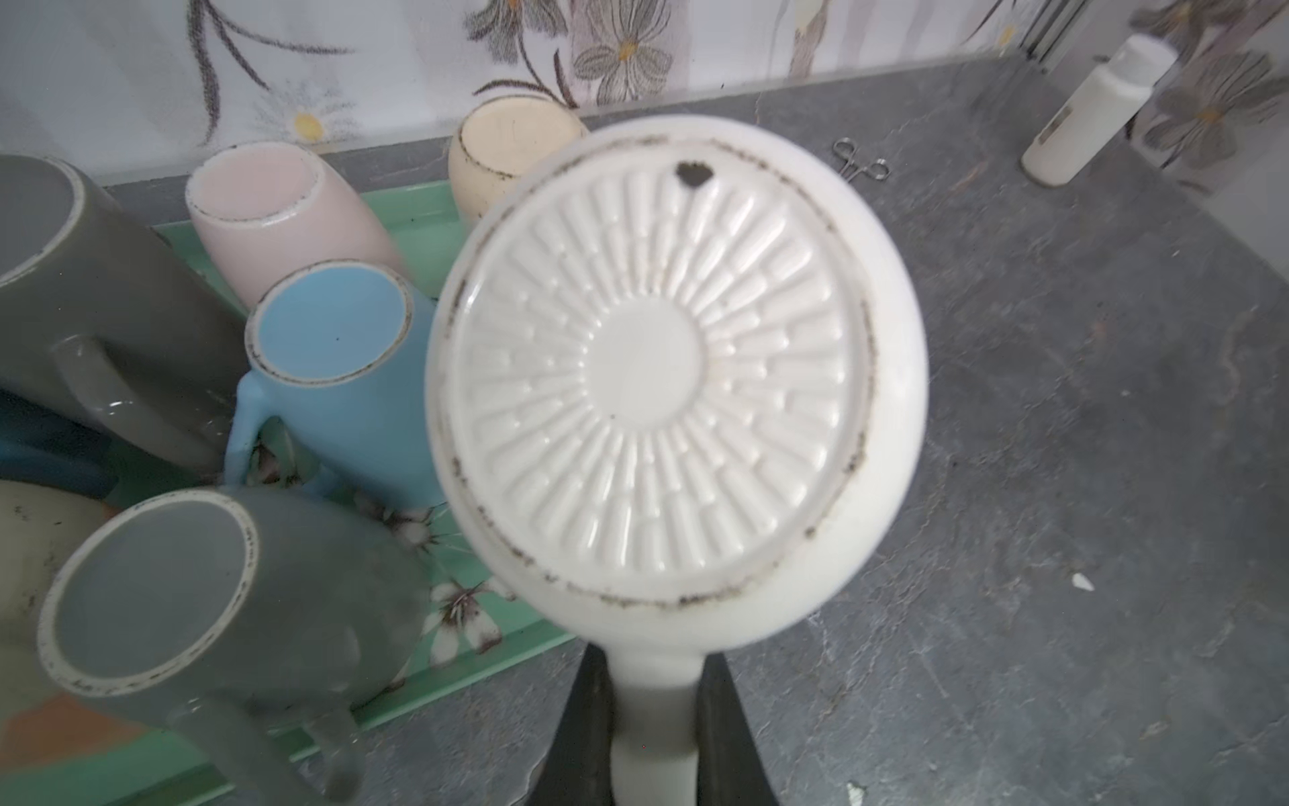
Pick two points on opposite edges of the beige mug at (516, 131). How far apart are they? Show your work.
Actual size: about 7.7 cm
Endpoints: (451, 186), (555, 100)
Apparent size = sqrt((555 - 451)^2 + (186 - 100)^2) = 135 px
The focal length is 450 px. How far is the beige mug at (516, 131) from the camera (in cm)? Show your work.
Depth = focal length * actual size / apparent size = 450 * 7.7 / 135 = 25.7 cm
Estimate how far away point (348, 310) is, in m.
0.174
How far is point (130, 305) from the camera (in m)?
0.184
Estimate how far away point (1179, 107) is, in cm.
52.8
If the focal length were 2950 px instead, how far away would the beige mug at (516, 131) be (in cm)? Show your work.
Depth = focal length * actual size / apparent size = 2950 * 7.7 / 135 = 168.3 cm
